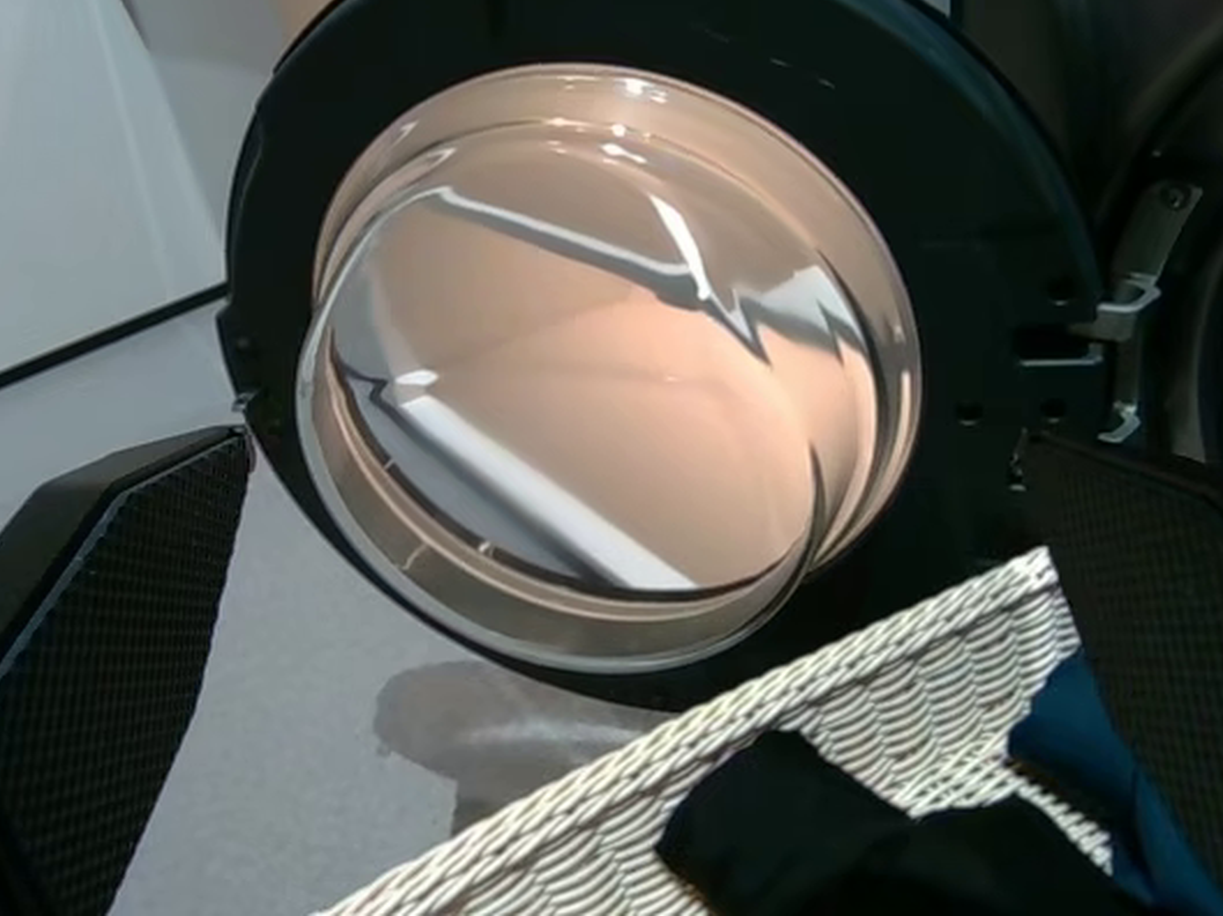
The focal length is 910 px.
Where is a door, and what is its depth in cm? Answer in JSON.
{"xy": [609, 362], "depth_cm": 38.5}
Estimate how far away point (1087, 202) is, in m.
0.367
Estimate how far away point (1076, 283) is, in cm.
34.5
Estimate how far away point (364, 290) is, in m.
0.408
